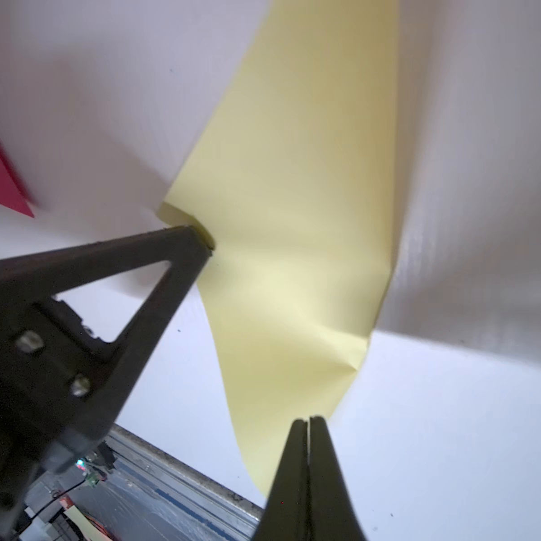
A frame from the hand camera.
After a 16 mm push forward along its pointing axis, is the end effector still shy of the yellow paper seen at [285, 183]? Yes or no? Yes
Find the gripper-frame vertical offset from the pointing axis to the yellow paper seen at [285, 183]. Up by 66 mm
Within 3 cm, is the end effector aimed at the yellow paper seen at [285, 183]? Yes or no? No
